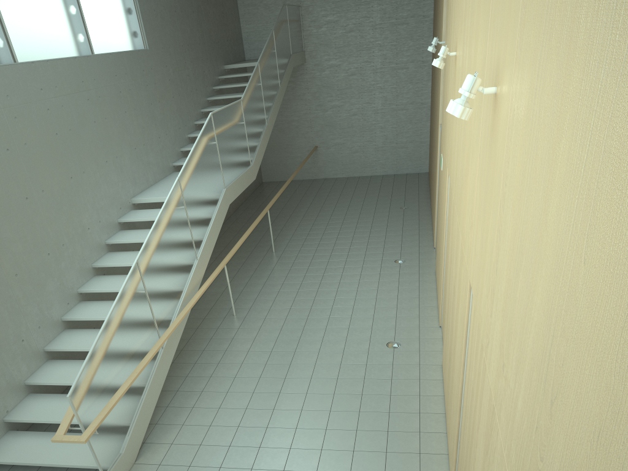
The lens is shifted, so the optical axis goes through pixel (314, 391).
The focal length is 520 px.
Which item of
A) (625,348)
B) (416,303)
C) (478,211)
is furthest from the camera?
(416,303)

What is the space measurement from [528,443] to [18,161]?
6.36 metres

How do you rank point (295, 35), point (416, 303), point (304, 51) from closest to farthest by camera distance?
point (416, 303) → point (295, 35) → point (304, 51)

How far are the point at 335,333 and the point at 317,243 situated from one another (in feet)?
12.5

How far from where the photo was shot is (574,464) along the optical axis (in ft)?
3.80

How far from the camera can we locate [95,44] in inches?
283

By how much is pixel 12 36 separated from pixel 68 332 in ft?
10.7

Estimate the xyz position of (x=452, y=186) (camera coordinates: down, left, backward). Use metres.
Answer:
(-2.01, -1.36, -5.11)

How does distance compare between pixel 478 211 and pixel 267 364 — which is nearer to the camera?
pixel 478 211

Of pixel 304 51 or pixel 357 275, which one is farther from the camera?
pixel 304 51

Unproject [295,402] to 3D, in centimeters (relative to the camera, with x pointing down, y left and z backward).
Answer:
(12, 21, -596)

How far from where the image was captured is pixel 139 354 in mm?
5437

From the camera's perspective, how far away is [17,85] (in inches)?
227

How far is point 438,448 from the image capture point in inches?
200

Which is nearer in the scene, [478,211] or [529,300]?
[529,300]

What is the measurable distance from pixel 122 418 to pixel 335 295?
4.21 metres

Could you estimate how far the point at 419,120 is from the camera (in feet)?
44.5

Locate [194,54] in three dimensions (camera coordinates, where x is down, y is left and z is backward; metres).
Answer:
(-6.67, 2.36, -10.33)

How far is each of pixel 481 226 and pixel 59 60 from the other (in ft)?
20.6

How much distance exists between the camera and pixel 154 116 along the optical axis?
8.78 meters

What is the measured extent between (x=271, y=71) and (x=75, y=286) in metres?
6.40

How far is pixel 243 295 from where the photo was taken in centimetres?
857

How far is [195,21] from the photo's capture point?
1034 centimetres
